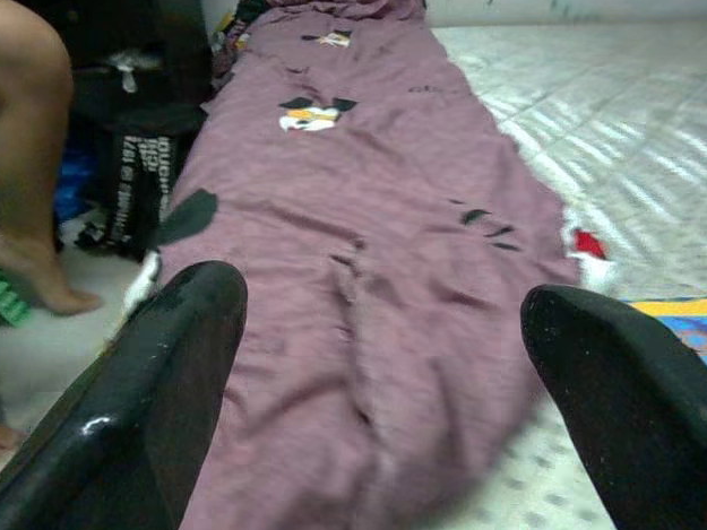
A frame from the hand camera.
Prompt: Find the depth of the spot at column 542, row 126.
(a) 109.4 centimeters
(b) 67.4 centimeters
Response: (b) 67.4 centimeters

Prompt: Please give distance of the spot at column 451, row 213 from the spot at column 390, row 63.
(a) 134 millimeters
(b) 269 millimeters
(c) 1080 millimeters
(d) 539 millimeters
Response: (d) 539 millimeters

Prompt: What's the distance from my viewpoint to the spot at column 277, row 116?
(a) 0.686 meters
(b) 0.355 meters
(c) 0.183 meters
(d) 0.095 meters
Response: (a) 0.686 meters

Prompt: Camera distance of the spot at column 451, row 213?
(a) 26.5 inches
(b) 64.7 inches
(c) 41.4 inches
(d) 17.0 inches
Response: (d) 17.0 inches

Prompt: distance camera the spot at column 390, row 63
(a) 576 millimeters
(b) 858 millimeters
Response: (b) 858 millimeters

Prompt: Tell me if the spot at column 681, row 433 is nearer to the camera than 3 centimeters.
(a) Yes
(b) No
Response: (b) No

